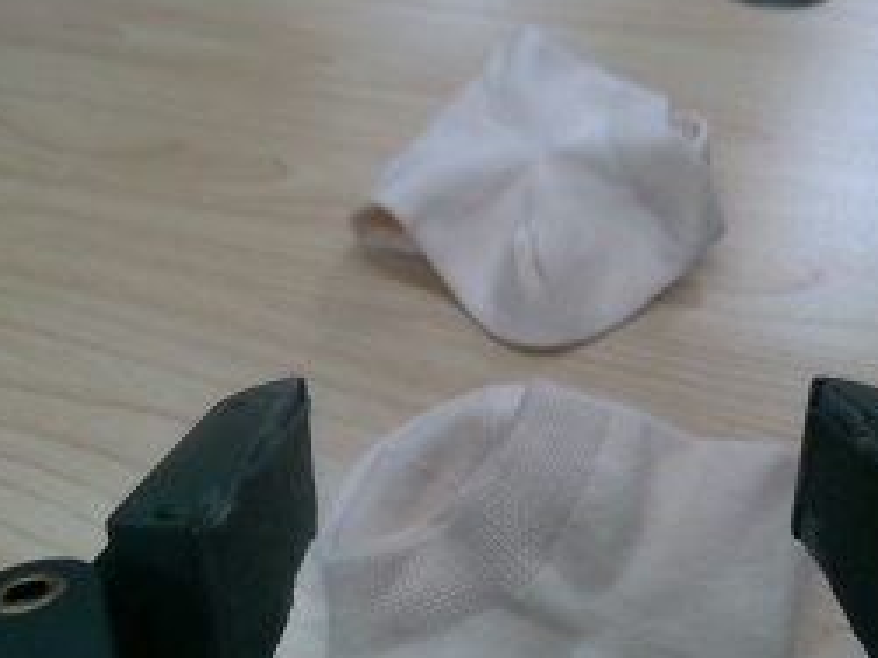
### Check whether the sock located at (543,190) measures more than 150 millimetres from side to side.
no

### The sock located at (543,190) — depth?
Roughly 20.1 centimetres.

